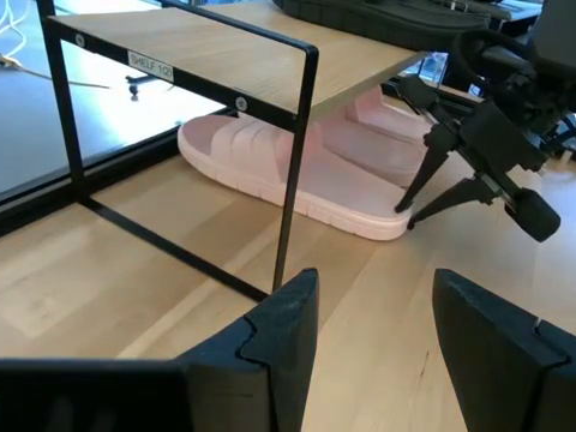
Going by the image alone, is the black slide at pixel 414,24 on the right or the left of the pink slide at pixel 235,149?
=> right
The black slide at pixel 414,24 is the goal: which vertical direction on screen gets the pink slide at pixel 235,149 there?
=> up
